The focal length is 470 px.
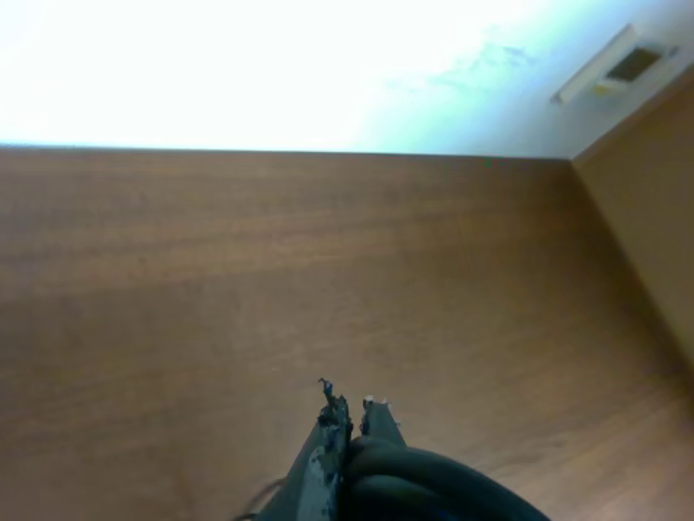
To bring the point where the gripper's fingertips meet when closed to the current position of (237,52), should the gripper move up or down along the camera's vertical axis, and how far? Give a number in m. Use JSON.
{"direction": "up", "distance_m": 0.216}

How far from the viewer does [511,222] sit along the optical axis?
27.52 inches

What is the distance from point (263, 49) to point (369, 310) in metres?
0.275

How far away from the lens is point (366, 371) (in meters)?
0.471

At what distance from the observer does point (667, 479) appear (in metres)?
0.587

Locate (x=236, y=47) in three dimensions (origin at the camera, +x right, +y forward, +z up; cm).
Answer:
(-9.5, 40.8, 18.4)

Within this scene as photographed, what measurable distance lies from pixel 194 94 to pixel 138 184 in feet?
0.334

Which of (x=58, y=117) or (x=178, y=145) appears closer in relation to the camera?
(x=58, y=117)

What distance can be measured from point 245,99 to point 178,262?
0.568ft

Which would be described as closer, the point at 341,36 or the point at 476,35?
the point at 341,36

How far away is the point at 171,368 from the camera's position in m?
0.393

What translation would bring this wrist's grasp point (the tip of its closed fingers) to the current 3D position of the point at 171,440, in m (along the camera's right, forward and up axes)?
(-0.139, 0.273, -0.106)

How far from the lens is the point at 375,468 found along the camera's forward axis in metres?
0.068

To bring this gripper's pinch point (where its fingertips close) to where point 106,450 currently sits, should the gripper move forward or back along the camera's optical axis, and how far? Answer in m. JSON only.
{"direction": "forward", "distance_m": 0.252}

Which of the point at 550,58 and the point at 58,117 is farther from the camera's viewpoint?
the point at 550,58

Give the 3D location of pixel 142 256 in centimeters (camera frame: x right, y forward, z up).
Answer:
(-18.3, 42.7, 0.3)

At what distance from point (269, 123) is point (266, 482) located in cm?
35.3

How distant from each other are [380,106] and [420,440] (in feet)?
1.213

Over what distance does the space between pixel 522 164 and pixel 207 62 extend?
1.857ft

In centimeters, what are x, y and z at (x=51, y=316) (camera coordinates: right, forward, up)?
(-23.1, 37.3, -4.4)

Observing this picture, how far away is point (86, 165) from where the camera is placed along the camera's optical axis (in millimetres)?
446

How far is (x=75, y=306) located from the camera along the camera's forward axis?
38.5cm

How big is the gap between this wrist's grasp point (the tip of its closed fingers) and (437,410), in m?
0.420

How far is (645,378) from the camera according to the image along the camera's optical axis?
0.665 meters

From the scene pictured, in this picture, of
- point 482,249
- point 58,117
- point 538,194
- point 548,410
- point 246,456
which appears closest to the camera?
point 246,456

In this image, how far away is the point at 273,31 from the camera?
15.99 inches

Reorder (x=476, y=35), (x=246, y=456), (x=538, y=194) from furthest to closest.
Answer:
(x=538, y=194) > (x=476, y=35) > (x=246, y=456)
